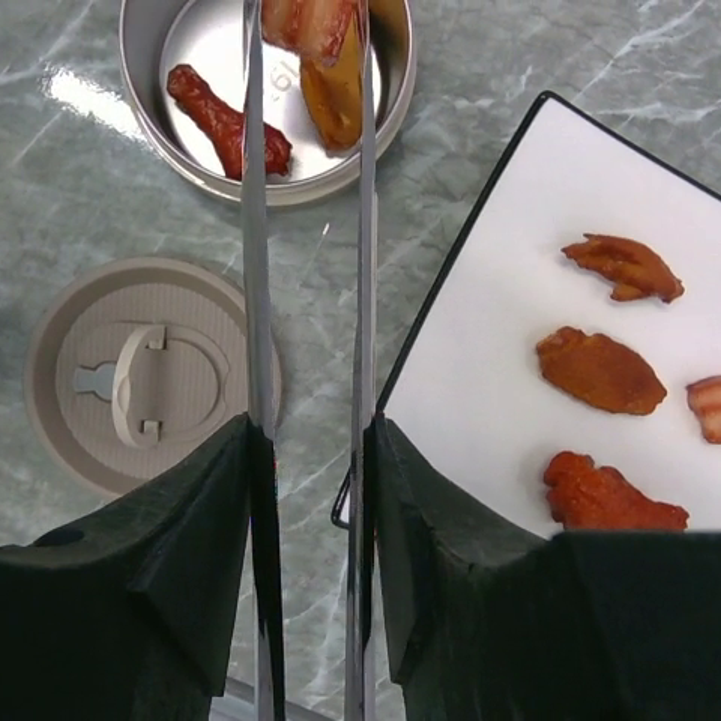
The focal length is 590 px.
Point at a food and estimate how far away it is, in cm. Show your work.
Position in the image: (600, 371)
Endpoints: (542, 340), (659, 403)
Apparent size = sqrt((659 - 542)^2 + (403 - 340)^2) = 133 px
Physical size: about 6.5 cm
Distance = focal length * physical size / apparent size = 590 * 6.5 / 133 = 28.8 cm
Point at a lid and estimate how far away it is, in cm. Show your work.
Position in the image: (159, 322)
Endpoints: (42, 438), (235, 285)
Apparent size = sqrt((235 - 42)^2 + (438 - 285)^2) = 246 px
Physical size: about 11.1 cm
Distance = focal length * physical size / apparent size = 590 * 11.1 / 246 = 26.6 cm
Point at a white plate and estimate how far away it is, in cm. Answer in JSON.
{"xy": [469, 398], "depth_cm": 27.8}
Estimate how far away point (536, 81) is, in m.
0.279
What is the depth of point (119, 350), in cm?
26.4
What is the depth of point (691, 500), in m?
0.292
